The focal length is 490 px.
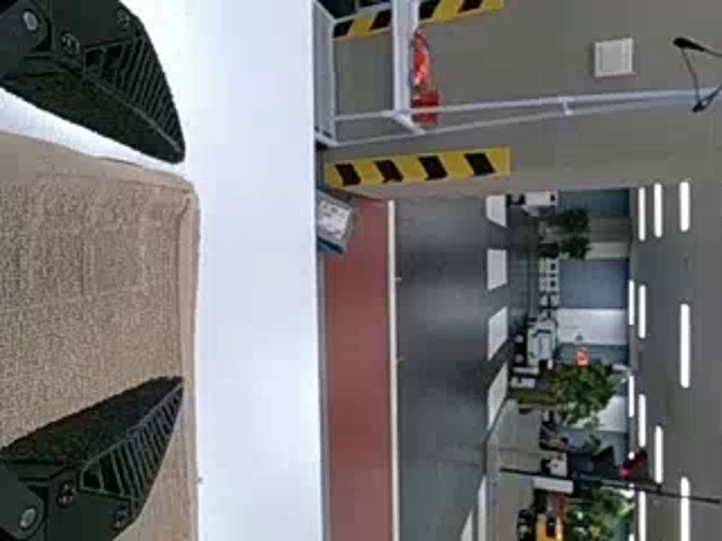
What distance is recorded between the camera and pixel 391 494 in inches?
120.24

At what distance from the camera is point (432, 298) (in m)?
3.93

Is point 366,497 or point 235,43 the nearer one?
point 235,43

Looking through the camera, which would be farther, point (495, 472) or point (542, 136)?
point (495, 472)

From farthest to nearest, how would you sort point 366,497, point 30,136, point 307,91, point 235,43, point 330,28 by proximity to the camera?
point 366,497, point 330,28, point 307,91, point 235,43, point 30,136

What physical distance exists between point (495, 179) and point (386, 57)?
0.69 meters

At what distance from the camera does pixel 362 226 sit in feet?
8.72

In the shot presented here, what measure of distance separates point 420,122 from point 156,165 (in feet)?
5.50

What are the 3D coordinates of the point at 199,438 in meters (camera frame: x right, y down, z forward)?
(-0.098, 0.102, 0.298)

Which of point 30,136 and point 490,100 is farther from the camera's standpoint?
point 490,100

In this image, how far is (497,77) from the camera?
1.85m

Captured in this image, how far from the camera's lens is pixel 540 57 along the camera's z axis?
1.79 m

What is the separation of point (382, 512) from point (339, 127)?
2239mm

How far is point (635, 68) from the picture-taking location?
166.4 cm

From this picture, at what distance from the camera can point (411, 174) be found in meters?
2.04

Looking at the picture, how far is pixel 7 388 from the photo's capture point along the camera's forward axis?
0.646ft

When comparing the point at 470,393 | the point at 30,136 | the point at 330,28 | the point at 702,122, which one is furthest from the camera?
the point at 470,393

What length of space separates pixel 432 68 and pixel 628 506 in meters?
12.61

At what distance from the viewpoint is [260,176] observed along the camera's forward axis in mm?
356

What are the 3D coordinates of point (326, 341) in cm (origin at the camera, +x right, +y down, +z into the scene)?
(-16.0, 32.8, 226.4)

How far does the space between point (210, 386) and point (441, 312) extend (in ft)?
13.15

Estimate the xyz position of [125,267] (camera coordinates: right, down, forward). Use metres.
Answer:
(-0.117, -0.002, 0.244)

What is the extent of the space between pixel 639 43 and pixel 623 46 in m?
0.05
